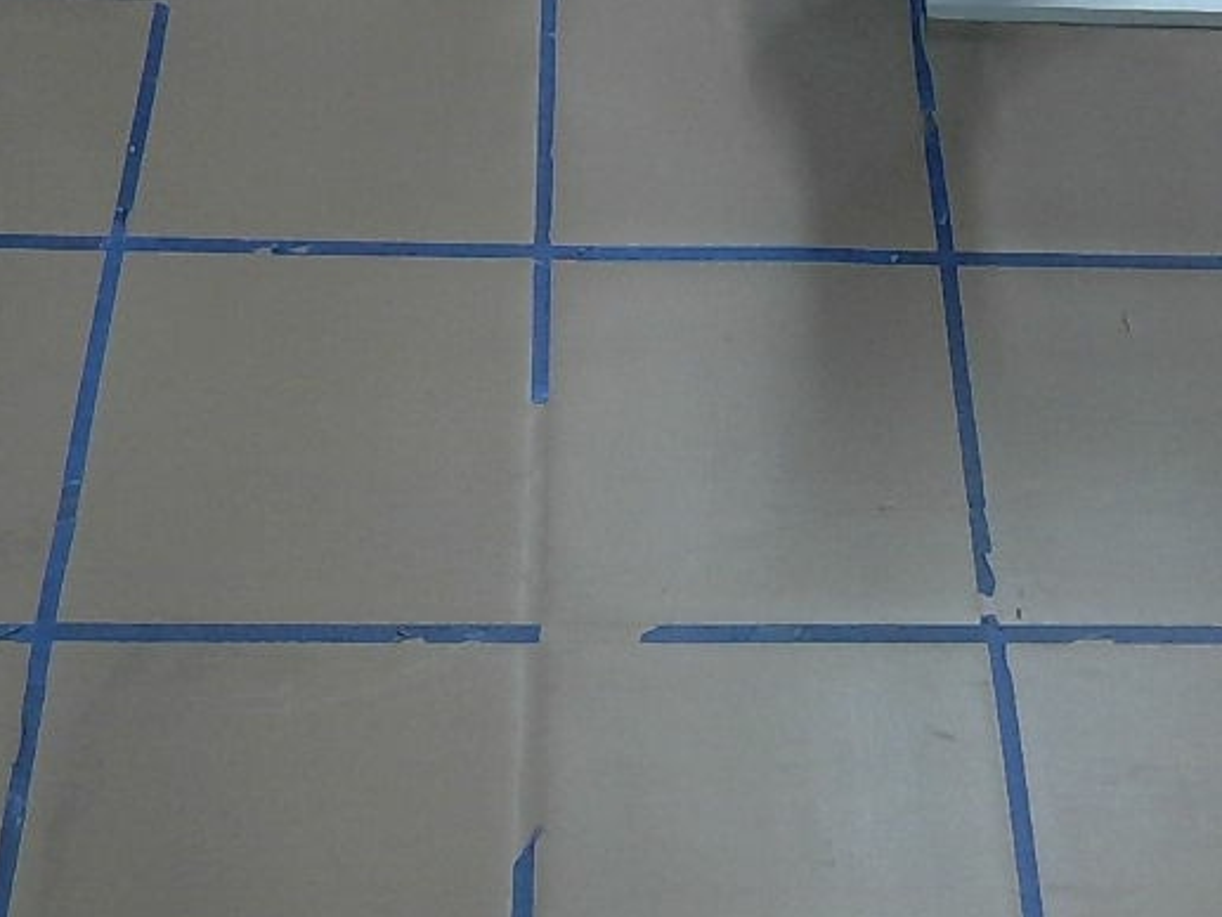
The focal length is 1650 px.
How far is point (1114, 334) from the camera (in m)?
0.958
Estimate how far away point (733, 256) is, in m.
0.978
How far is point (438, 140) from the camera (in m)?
1.006
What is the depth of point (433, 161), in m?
0.999
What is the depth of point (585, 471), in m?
0.901
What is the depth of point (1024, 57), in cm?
106.2
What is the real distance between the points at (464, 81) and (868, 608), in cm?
41.9
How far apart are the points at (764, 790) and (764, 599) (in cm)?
10.2
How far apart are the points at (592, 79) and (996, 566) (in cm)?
39.6
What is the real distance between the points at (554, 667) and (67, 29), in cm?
52.8
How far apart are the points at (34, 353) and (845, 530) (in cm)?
46.0
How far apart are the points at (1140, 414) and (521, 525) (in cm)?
35.7
